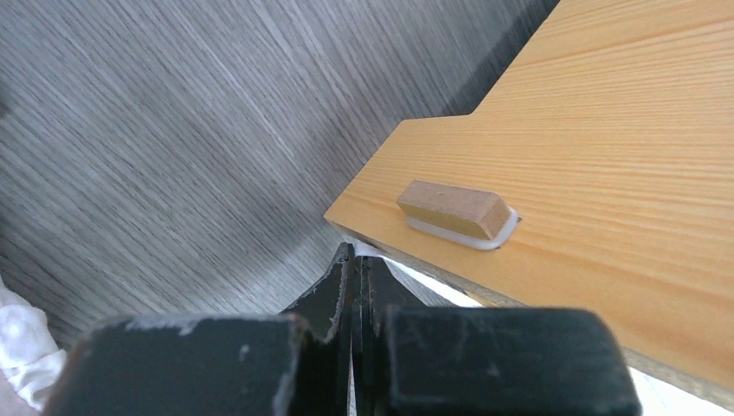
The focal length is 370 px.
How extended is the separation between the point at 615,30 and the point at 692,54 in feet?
0.11

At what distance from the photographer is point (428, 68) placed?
0.18m

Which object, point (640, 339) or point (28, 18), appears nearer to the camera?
point (640, 339)

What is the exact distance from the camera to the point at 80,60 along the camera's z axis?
118mm

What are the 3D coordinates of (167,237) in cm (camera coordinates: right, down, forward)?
(-7.5, 1.1, 13.9)

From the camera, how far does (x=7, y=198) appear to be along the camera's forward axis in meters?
0.12

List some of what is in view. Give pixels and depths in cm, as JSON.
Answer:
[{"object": "wood panel", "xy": [606, 130], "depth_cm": 9.6}]

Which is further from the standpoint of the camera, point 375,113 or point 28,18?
point 375,113

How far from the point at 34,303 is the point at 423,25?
0.627 ft

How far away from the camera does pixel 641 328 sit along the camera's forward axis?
2.44 inches

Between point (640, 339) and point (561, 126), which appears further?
point (561, 126)

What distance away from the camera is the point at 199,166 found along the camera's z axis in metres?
0.14

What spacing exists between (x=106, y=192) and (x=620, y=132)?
0.16 meters

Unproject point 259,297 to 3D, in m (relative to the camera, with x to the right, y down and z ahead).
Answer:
(-0.046, 0.038, 0.160)

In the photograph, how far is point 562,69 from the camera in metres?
0.13

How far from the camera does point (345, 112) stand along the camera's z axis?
0.547ft

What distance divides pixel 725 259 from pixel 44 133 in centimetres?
17.3

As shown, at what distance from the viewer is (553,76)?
0.414 feet
